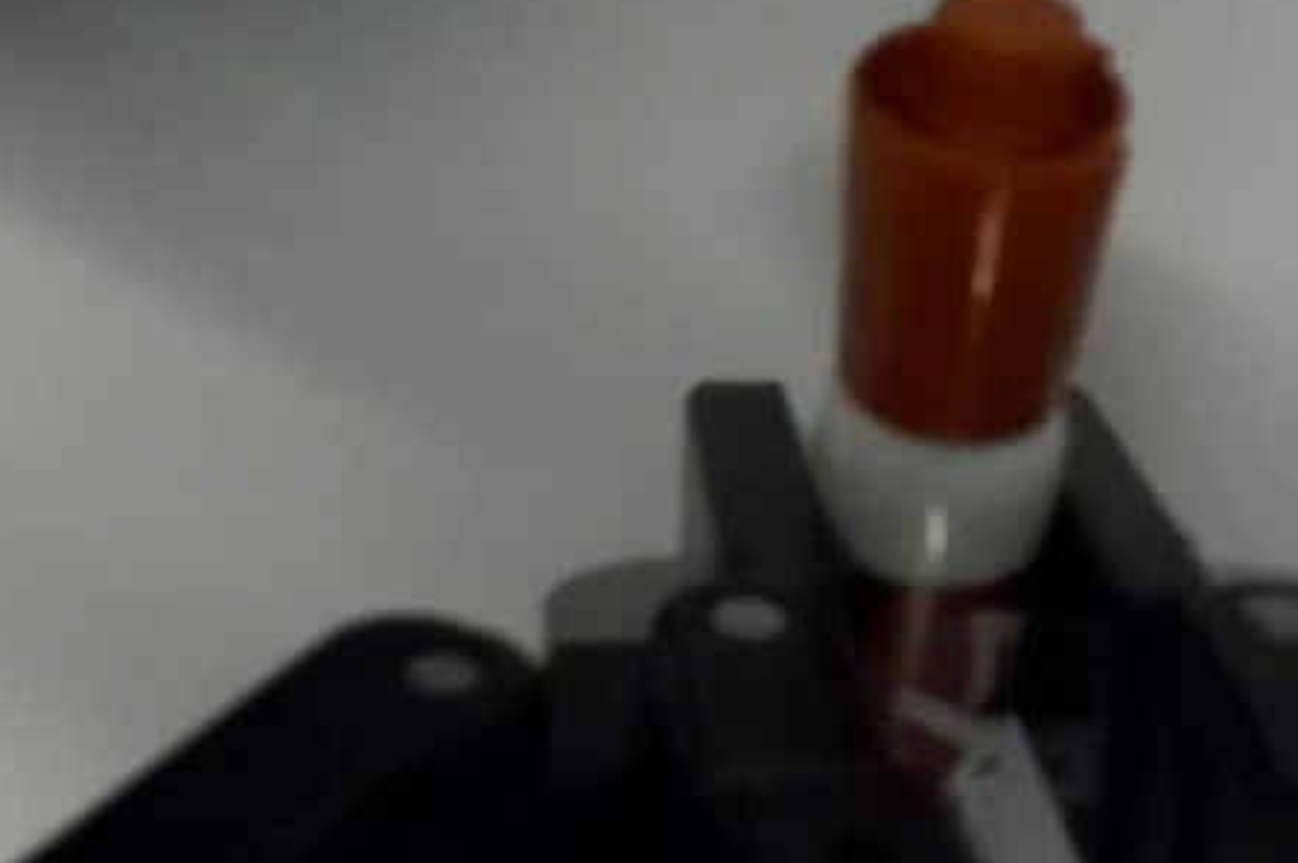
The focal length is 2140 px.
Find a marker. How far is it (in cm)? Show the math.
Location: (981, 97)
Edge pixels: (839, 366), (1066, 388)
Span in pixels = sqrt((1066 - 839)**2 + (388 - 366)**2) = 228 px
Physical span ~ 1.5 cm
Distance = focal length * physical span / span in pixels = 2140 * 1.5 / 228 = 14.1 cm
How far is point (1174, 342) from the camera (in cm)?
18.1
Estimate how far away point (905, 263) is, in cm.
14.4
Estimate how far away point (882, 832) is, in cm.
9.9
